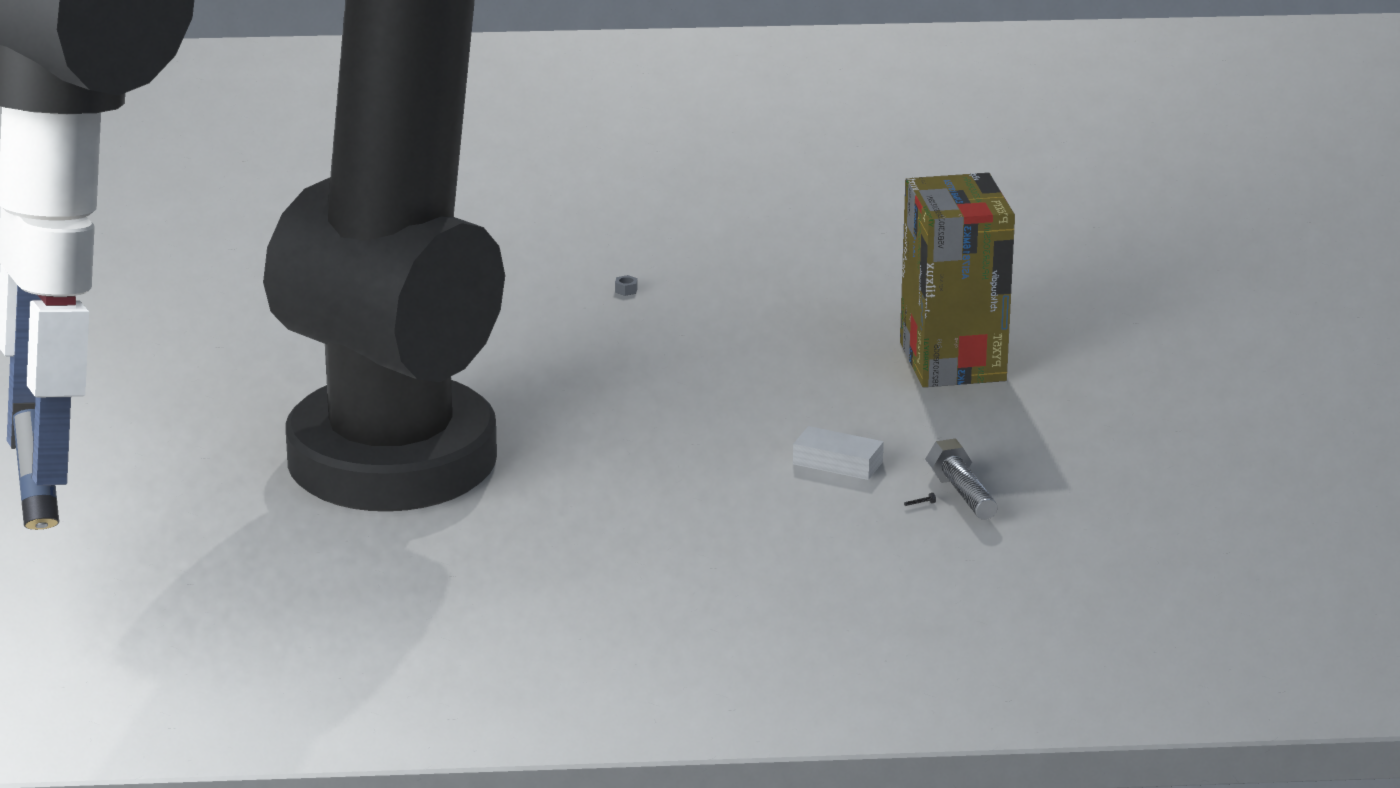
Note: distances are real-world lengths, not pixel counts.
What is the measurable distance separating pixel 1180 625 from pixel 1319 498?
198 mm

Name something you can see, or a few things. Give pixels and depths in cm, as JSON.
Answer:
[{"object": "nut", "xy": [626, 285], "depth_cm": 256.0}, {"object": "battery", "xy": [32, 494], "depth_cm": 204.4}]

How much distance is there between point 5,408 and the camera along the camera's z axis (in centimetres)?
240.3

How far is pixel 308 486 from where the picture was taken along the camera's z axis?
2.288 m

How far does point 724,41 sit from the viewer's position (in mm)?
3014

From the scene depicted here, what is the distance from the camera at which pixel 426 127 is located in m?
2.199

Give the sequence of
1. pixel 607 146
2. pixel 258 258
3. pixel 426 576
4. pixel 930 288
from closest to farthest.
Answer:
pixel 426 576, pixel 930 288, pixel 258 258, pixel 607 146

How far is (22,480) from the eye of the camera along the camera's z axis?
80.72 inches

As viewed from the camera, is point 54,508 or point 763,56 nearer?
point 54,508

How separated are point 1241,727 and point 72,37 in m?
0.792

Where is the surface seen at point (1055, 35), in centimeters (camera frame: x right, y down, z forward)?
(31.3, -31.5, 302.9)

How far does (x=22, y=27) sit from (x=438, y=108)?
343mm

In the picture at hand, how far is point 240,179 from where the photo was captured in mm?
2749

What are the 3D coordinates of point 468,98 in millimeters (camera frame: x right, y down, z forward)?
(-195, -249, 2898)

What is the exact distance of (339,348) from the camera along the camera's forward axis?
226.2 centimetres

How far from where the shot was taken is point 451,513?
2274 millimetres

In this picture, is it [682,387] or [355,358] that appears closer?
[355,358]

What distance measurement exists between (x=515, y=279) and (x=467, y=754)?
0.641m
